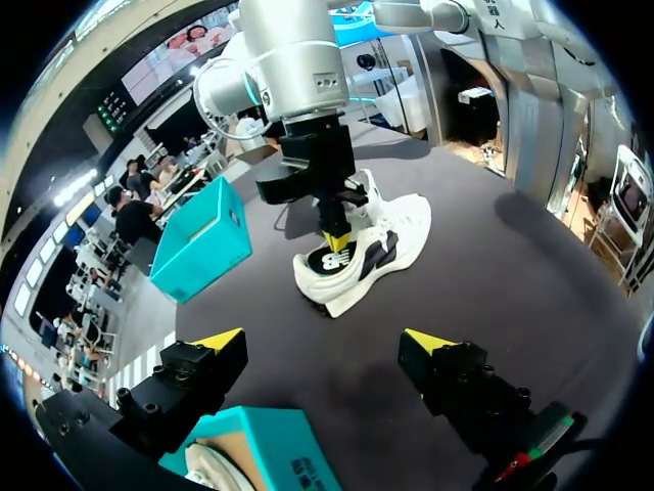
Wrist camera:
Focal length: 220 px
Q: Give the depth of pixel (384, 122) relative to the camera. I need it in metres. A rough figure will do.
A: 2.23 m
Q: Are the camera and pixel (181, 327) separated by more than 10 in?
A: Yes
